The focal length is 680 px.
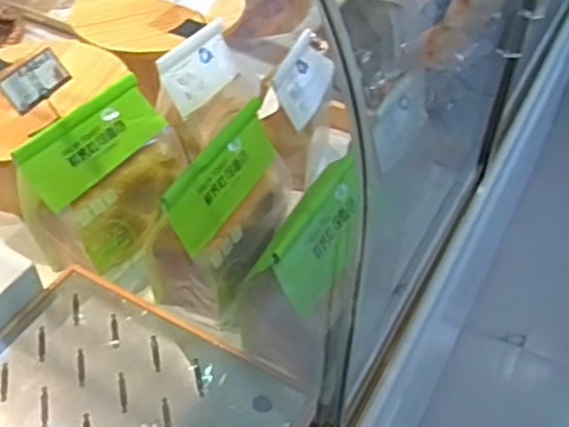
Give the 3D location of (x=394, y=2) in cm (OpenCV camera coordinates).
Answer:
(18.7, -36.4, 117.2)

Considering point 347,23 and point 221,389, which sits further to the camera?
point 347,23

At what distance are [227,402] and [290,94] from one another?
15.29 inches

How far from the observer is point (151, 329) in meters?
0.772

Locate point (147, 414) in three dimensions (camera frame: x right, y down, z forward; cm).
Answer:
(-14.3, 20.7, 70.6)

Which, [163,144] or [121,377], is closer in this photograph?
[121,377]

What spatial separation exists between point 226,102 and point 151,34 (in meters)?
0.182

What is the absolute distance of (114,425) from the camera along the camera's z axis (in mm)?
693

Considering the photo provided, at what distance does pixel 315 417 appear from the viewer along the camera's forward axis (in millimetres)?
720

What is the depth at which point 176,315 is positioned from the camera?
80.6cm

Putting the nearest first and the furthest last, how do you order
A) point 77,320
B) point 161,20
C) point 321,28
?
point 77,320, point 161,20, point 321,28

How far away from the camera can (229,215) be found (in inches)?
31.09

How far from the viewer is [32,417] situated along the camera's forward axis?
692mm

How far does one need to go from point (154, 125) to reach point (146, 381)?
0.343m

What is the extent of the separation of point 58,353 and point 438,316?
3.664ft

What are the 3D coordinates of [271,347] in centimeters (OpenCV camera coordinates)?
(-1.6, 15.1, 77.8)

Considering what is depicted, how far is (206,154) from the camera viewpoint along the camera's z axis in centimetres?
78.0

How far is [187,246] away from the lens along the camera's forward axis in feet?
2.443

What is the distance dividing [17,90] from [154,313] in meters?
0.314

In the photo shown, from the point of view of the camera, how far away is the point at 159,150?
0.903 meters

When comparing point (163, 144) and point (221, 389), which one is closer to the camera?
point (221, 389)

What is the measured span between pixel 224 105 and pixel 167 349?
0.381 m

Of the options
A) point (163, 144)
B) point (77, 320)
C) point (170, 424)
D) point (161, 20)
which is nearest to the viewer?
point (170, 424)
